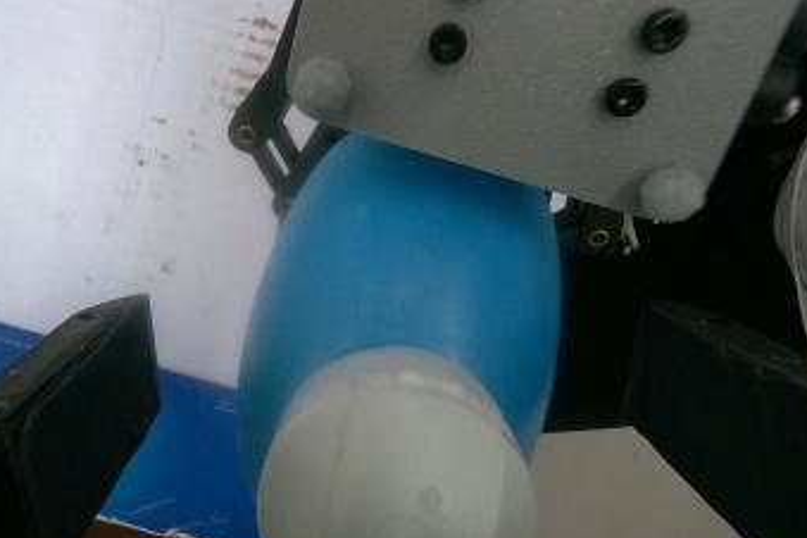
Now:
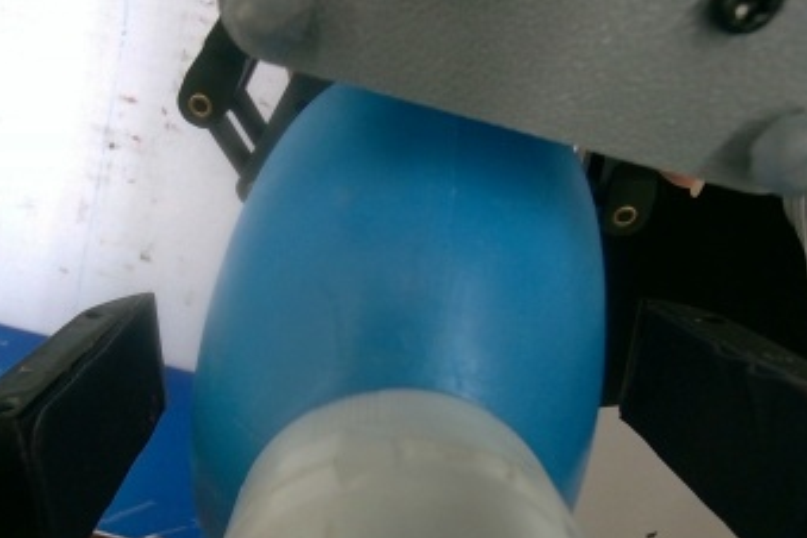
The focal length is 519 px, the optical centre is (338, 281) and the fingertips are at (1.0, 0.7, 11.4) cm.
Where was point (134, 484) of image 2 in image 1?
[154, 480]
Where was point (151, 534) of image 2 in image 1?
[172, 527]
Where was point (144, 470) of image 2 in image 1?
[162, 467]
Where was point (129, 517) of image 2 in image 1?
[153, 511]
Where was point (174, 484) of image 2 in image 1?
[191, 481]
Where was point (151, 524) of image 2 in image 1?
[172, 519]
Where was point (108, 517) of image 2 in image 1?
[130, 511]
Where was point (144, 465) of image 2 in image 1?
[160, 463]
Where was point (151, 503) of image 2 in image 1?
[171, 498]
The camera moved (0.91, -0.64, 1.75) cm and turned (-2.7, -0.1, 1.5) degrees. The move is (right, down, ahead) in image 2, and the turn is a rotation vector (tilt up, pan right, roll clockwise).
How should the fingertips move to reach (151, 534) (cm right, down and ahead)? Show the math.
Same point in image 1: (172, 527)
Lens distortion: small
Without the rotation = (172, 527) rotated by (2.7, 0.1, -1.5) degrees = (183, 502)
Parallax in x = 183 - 151 = 32 px
Pixels from centre = 183 - 338 = -155 px
Depth = (focal length * move right - pixels from centre * move ahead) / parallax = (519 * 0.91 - (-155) * 1.75) / 32 = (472.29 - (-271.25)) / 32 = 743.54 / 32 = 23.2 cm
Right of the camera ~ -8.5 cm
Down from the camera ~ 11.4 cm
From the fingertips = (right, down, depth) - fingertips = (-8.5, 11.4, 23.2) - (1.0, 0.7, 11.4) = (-9.5, 10.7, 11.8) cm
Between the fingers? no
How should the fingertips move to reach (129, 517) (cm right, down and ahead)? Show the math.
Same point in image 1: (153, 511)
Lens distortion: small
Without the rotation = (153, 511) rotated by (2.7, 0.1, -1.5) degrees = (163, 487)
Parallax in x = 163 - 129 = 34 px
Pixels from centre = 163 - 338 = -175 px
Depth = (focal length * move right - pixels from centre * move ahead) / parallax = (519 * 0.91 - (-175) * 1.75) / 34 = (472.29 - (-306.25)) / 34 = 778.54 / 34 = 22.9 cm
Right of the camera = (x - centre x) * depth / focal length = (129 - 338) * 22.9 / 519 = -9.2 cm
Down from the camera = (y - centre y) * depth / focal length = (517 - 281) * 22.9 / 519 = 10.4 cm
From the fingertips = (right, down, depth) - fingertips = (-9.2, 10.4, 22.9) - (1.0, 0.7, 11.4) = (-10.2, 9.7, 11.5) cm
Between the fingers? no
